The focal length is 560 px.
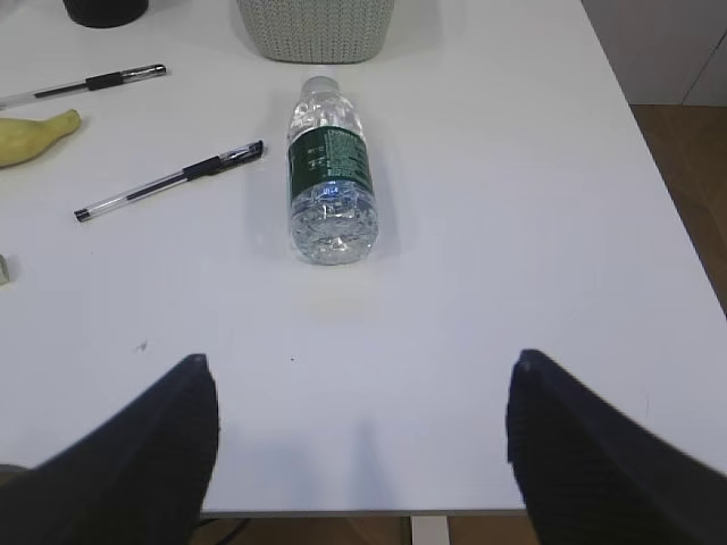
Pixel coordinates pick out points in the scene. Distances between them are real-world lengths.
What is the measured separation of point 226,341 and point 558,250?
0.242 metres

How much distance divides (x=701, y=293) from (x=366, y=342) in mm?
235

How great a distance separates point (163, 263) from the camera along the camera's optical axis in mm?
390

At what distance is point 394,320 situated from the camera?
369 millimetres

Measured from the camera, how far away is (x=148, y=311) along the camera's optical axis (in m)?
0.368

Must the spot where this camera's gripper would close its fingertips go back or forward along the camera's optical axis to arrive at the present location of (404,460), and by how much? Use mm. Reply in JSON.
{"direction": "forward", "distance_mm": 196}

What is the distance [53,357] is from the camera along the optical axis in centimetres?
34.7

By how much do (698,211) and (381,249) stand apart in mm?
1362

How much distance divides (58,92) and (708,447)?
0.556 metres

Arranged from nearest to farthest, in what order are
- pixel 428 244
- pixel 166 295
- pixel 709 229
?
1. pixel 166 295
2. pixel 428 244
3. pixel 709 229

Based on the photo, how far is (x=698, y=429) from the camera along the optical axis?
13.06 inches

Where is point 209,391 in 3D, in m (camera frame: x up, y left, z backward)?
(-0.028, 0.031, -0.112)

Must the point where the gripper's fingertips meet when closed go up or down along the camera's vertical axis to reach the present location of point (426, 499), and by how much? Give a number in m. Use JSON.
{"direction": "down", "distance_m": 0.110}

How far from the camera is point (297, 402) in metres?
0.335

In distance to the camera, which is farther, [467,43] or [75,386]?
[467,43]

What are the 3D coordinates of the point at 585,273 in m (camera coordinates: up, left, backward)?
(-0.016, -0.156, -0.396)

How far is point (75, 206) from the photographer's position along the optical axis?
0.418 m

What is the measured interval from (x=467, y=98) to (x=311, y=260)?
0.231 metres

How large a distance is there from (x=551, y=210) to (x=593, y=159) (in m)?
0.073

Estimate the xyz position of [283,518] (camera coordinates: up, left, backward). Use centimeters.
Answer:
(-16.1, 4.9, -33.7)

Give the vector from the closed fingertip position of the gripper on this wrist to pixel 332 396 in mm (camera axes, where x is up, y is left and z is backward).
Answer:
(-63, 19, -217)

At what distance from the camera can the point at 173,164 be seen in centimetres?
44.8

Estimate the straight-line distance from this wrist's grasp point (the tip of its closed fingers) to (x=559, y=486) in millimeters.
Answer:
45

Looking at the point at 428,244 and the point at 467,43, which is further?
the point at 467,43

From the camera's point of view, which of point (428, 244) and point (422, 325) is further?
point (428, 244)

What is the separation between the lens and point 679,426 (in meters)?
0.333

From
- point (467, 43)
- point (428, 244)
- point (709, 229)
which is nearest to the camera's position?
point (428, 244)
